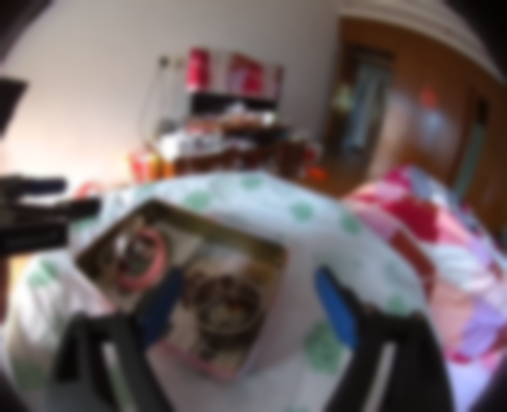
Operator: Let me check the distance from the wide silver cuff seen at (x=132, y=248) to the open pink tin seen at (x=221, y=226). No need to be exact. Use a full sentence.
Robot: The distance from the wide silver cuff seen at (x=132, y=248) to the open pink tin seen at (x=221, y=226) is 11cm.
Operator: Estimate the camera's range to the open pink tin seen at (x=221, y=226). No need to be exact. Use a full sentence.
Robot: The distance from the camera to the open pink tin seen at (x=221, y=226) is 23cm.
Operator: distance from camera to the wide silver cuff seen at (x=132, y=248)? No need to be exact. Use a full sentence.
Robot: The distance from the camera to the wide silver cuff seen at (x=132, y=248) is 19cm.
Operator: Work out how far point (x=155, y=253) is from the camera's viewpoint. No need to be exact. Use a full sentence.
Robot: Seen from the camera, point (x=155, y=253) lies at a depth of 21cm.
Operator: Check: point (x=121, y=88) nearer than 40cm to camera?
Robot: no
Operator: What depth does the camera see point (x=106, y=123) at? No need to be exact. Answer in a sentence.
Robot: The distance from the camera to point (x=106, y=123) comes out to 94cm.
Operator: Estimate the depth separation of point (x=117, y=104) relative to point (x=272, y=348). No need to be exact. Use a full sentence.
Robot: Along the optical axis, point (x=117, y=104) is offset behind point (x=272, y=348) by 77cm.
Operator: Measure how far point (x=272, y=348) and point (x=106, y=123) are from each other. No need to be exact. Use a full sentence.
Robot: The direct distance between point (x=272, y=348) and point (x=106, y=123) works out to 146cm.
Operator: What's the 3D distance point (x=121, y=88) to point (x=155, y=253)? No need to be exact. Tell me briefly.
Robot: Measured point to point, point (x=121, y=88) and point (x=155, y=253) are 133cm apart.
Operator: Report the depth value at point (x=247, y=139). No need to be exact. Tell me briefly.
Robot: The depth at point (x=247, y=139) is 148cm.
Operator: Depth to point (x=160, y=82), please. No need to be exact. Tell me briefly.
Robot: The distance from the camera to point (x=160, y=82) is 103cm.
